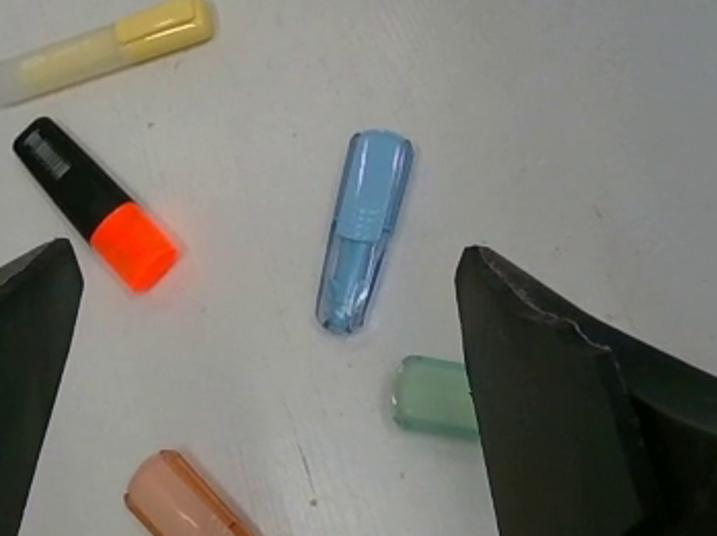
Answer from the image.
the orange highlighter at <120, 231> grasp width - 2.7 cm
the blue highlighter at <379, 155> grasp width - 2.3 cm
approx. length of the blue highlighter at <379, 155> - 8.5 cm
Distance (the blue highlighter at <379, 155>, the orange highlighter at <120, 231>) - 11.6 cm
